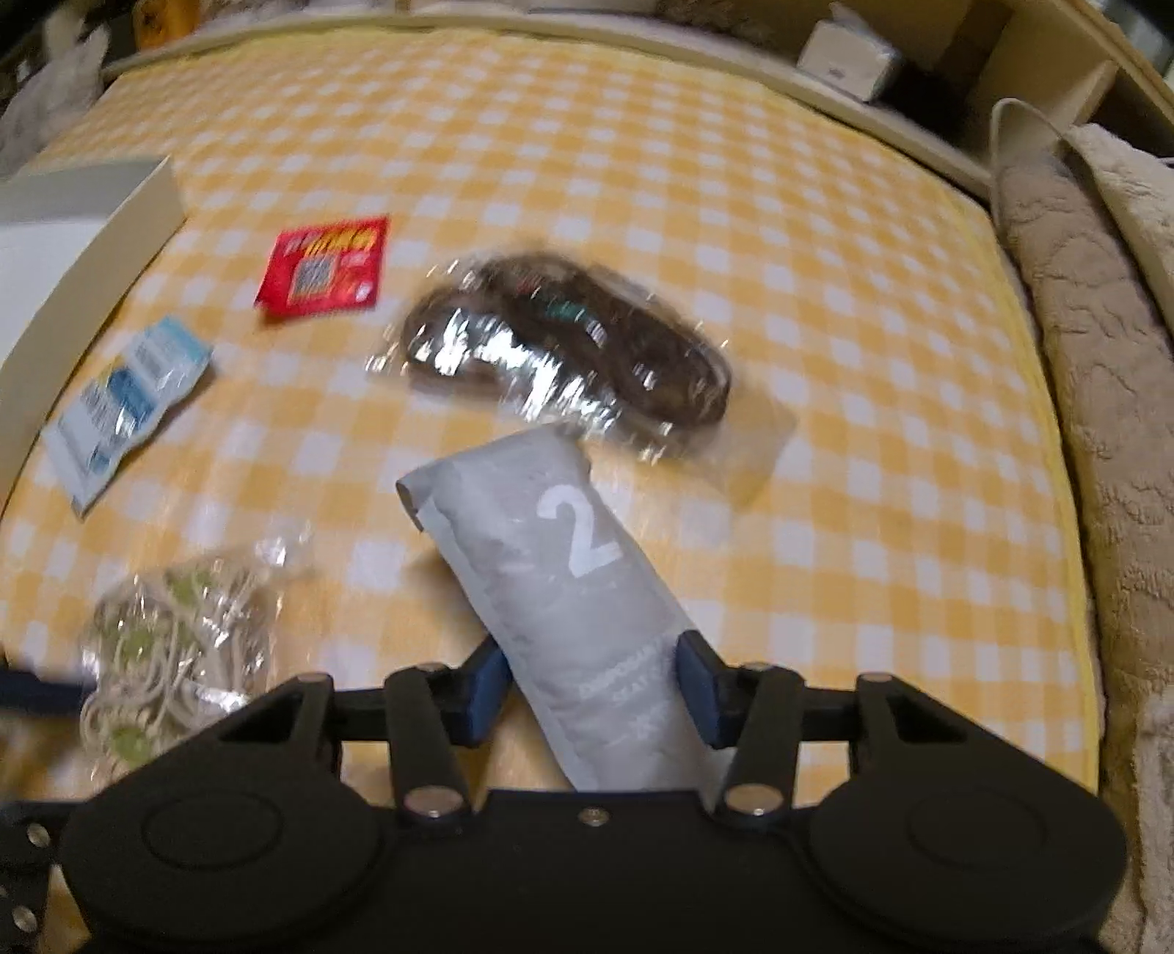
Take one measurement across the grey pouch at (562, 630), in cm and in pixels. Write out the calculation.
True span ≈ 4.4 cm
Edges: (509, 662), (656, 574)
Span in the image = √((656 − 509)² + (662 − 574)²) = 171 px
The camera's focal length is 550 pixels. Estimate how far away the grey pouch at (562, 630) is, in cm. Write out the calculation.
Distance from the camera = focal length × true span / span in the image = 550 × 4.4 / 171 = 14.2 cm
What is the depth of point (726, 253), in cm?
27.7
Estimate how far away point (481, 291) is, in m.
0.211
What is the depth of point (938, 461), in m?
0.248
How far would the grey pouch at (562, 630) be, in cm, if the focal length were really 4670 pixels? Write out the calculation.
Distance from the camera = focal length × true span / span in the image = 4670 × 4.4 / 171 = 120.2 cm
